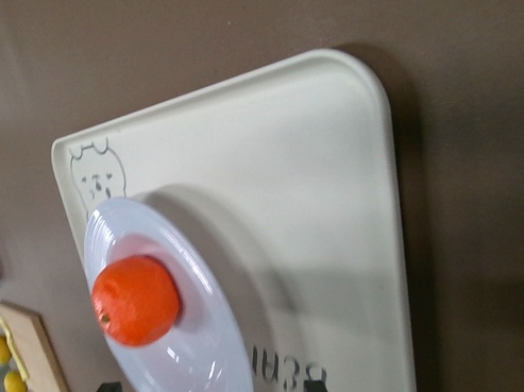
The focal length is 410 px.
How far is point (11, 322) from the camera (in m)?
0.924
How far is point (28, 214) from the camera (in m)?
0.613
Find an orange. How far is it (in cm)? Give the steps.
Location: (137, 300)
Edges: (122, 258), (150, 342)
Size in pixels = sqrt((150 - 122)**2 + (342 - 258)**2) = 89 px
True size ~ 7.3 cm
Depth = focal length * true size / size in pixels = 410 * 7.3 / 89 = 33.6 cm
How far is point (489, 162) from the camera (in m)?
0.160
